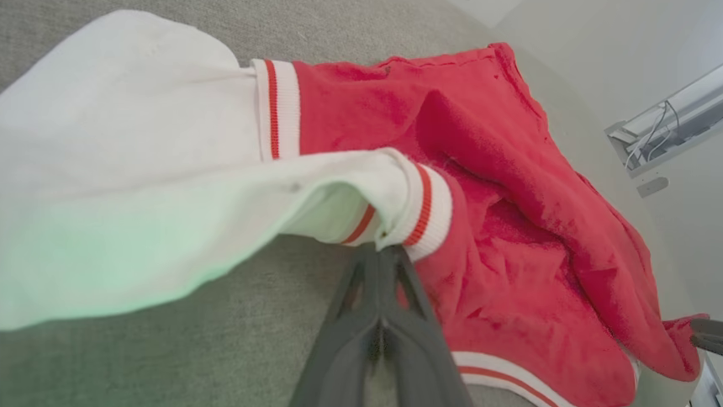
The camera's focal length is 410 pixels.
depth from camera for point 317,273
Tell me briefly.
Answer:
From the lens, point 317,273 is about 16.9 centimetres away.
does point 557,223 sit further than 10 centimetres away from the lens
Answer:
yep
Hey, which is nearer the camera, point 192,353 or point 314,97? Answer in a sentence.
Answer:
Measured from the camera, the closer of point 192,353 and point 314,97 is point 192,353.
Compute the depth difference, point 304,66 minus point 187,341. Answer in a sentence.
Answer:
The depth gap between point 187,341 and the farther point 304,66 is 4.3 centimetres.
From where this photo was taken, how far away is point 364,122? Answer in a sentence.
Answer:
As far as I can tell, point 364,122 is 18.5 centimetres from the camera.
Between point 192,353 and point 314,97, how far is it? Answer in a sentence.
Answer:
Point 192,353 lies at a distance from point 314,97 of about 10.7 centimetres.
